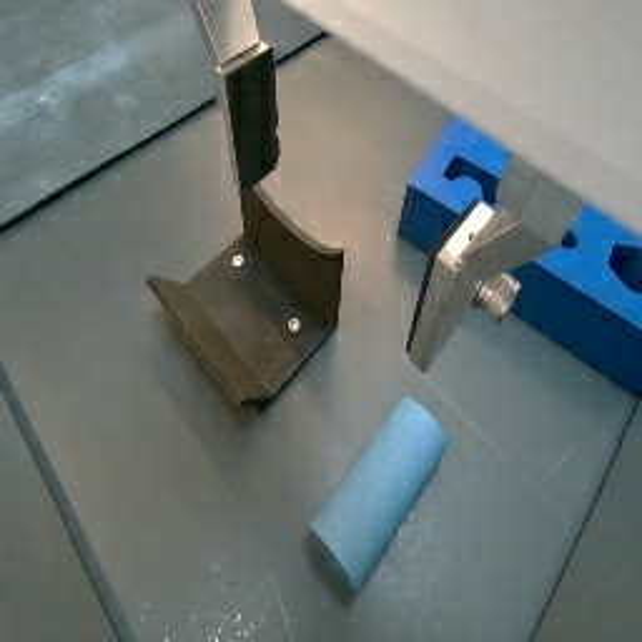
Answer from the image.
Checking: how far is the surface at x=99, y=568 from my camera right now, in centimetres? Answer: 25.5 centimetres
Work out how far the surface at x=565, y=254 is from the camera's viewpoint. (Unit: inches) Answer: 12.6 inches
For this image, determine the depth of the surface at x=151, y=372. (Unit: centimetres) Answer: 32.0 centimetres
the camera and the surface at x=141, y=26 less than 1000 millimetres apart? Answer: yes
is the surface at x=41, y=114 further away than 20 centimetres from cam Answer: yes
